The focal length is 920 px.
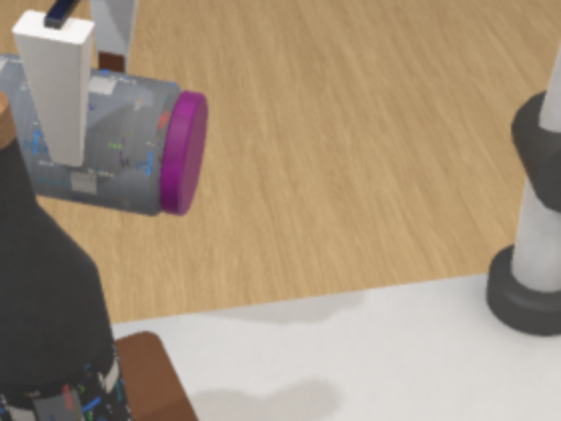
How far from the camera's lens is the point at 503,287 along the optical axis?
0.70 metres

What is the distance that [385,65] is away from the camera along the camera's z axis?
2280 millimetres

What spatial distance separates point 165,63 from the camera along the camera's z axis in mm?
2330

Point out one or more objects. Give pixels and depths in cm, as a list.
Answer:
- bottle (41,335): 47.2 cm
- jar (121,141): 57.0 cm

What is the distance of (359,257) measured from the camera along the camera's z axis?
5.672 feet

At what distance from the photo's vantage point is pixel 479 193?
1.87 meters

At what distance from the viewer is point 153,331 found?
728mm

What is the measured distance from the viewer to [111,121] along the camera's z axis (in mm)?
572
